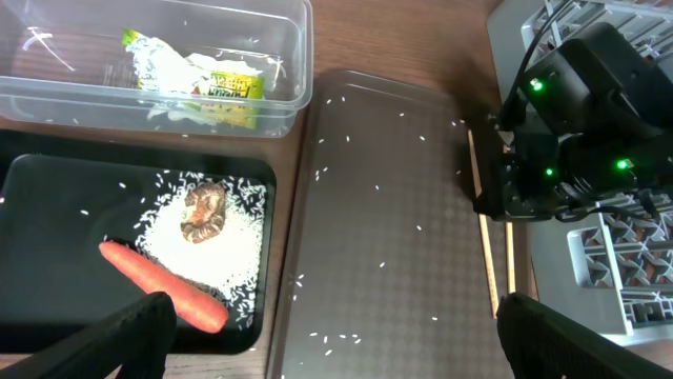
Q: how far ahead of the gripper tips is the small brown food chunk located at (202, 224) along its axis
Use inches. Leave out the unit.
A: 8
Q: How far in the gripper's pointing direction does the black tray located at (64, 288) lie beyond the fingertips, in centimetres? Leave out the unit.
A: 17
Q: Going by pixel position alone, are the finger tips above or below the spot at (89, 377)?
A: above
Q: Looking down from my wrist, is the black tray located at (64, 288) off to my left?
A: yep
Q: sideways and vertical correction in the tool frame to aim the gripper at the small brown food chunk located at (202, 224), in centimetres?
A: 13 left / 11 down
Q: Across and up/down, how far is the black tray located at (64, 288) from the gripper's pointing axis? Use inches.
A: 10 left / 6 down
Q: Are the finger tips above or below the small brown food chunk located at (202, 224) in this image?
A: below
